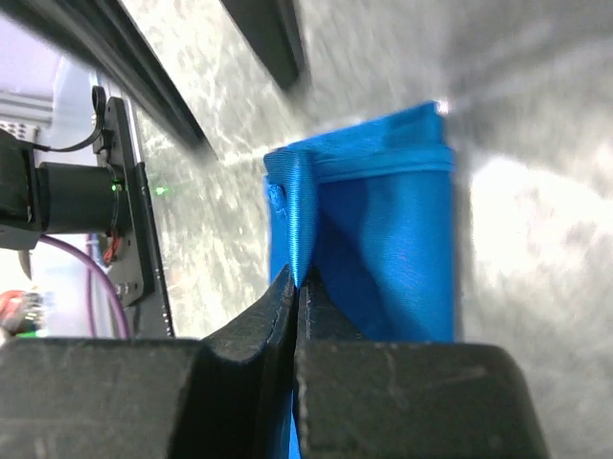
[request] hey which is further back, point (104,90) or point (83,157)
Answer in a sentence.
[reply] It would be point (83,157).
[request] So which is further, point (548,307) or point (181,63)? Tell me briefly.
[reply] Farther: point (181,63)
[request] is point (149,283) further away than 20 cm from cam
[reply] yes
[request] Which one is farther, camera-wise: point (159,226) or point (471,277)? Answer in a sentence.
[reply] Point (159,226) is further.
